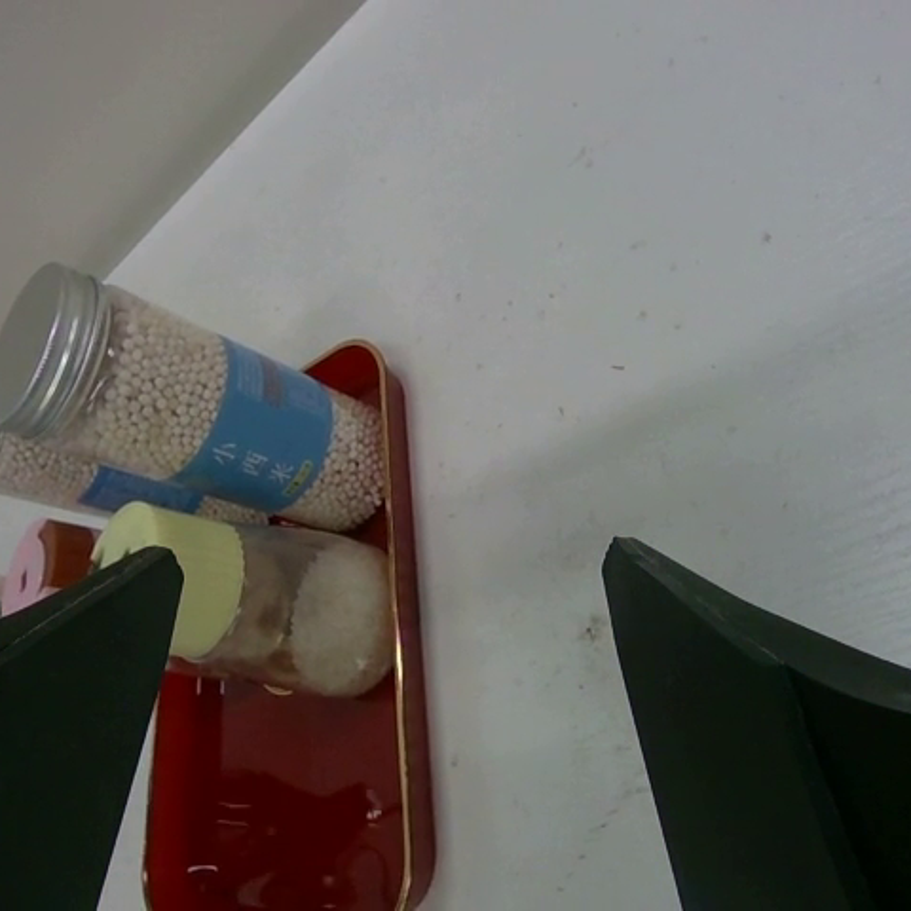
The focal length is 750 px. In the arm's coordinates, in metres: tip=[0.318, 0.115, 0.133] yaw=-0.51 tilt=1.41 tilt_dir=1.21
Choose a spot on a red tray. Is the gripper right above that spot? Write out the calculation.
Red tray: pixel (291, 801)
Going straight down, the gripper lands at: (662, 648)
Offset right in the picture ≈ -0.172 m
Offset up in the picture ≈ -0.034 m
Picture right, in the arm's axes = (cos(yaw), sin(yaw)) = (cos(-0.51), sin(-0.51)) = (0.873, -0.488)
Picture up, in the arm's axes = (-sin(yaw), cos(yaw)) = (0.488, 0.873)
Move = offset right * picture right + offset up * picture up = -0.172 * (0.873, -0.488) + (-0.034) * (0.488, 0.873) = (-0.167, 0.054) m
New position = tip + move = (0.318, 0.115) + (-0.167, 0.054) = (0.151, 0.169) m
Length of the move = sqrt((-0.167)^2 + 0.054^2) = 0.176 m
Lined up (within 0.02 m)? 0.176 >= 0.02, so no
